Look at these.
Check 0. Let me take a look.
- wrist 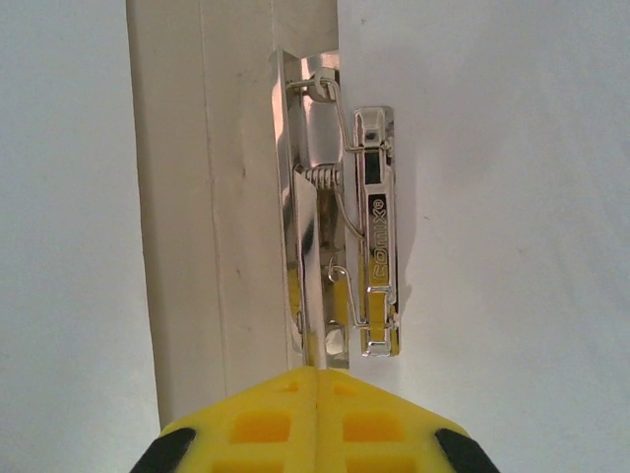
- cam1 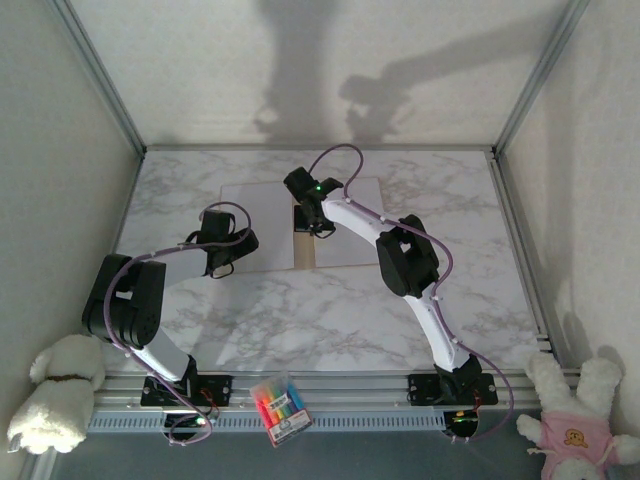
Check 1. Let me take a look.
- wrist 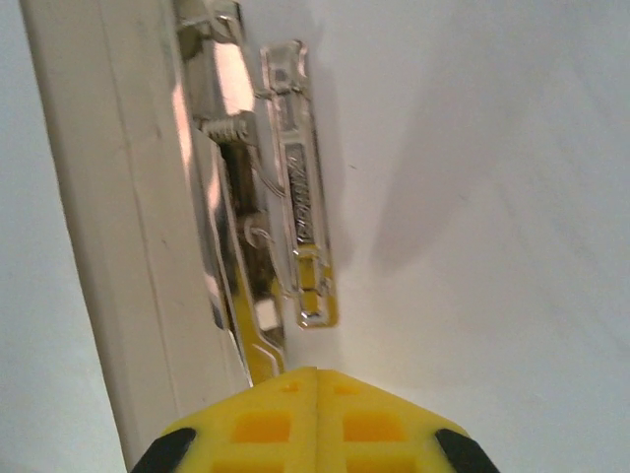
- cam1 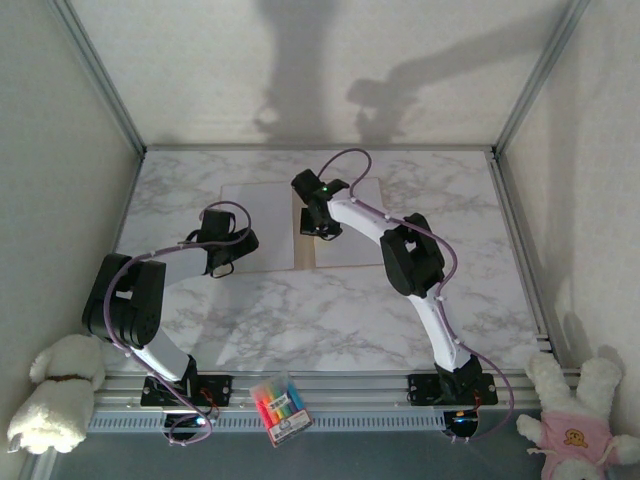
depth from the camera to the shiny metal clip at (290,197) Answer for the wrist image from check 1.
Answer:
approx. 9.9 centimeters
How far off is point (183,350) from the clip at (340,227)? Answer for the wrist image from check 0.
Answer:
approx. 5.9 centimeters
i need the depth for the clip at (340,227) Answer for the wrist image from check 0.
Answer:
approx. 10.3 centimeters
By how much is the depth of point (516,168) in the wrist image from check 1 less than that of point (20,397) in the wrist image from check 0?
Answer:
3.6 centimeters
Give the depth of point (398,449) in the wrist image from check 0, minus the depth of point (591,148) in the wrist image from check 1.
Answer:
-3.0 centimeters
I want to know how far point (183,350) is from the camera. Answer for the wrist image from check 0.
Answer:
approx. 11.4 centimeters
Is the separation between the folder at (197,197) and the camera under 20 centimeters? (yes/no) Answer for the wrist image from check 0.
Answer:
yes
